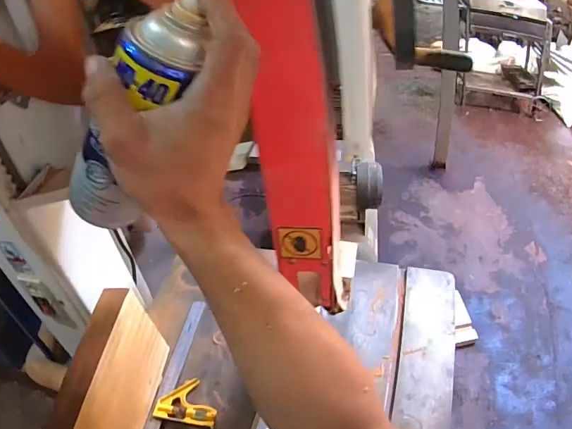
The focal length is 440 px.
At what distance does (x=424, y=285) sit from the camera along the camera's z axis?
0.816 meters

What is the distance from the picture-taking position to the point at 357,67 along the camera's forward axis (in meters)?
0.306

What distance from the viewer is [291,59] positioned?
0.308m

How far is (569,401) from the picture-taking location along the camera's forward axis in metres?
1.433

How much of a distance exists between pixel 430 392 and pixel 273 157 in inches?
19.53

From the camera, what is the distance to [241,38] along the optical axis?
22.6 cm

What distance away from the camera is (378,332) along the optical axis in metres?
0.736

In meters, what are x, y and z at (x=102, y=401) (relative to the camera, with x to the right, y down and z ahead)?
(-0.244, 0.252, 0.509)

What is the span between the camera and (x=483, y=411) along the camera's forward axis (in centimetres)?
142.6

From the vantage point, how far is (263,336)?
28.3 cm

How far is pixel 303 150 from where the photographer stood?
36.2 centimetres

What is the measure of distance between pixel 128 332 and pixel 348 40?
0.524m

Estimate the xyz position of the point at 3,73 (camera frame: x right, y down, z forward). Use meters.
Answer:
(-0.290, -0.167, 0.380)

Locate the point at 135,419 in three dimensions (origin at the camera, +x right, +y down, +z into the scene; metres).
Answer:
(-0.226, 0.316, 0.588)
